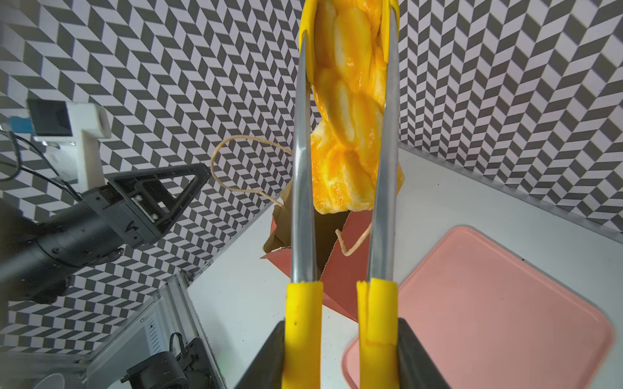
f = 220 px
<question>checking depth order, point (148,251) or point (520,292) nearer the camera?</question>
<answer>point (520,292)</answer>
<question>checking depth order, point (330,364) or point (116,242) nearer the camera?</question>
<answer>point (116,242)</answer>
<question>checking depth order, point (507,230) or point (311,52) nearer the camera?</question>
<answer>point (311,52)</answer>
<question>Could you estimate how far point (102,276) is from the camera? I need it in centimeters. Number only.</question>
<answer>50.5</answer>
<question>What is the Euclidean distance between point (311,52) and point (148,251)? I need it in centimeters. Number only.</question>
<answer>64.5</answer>
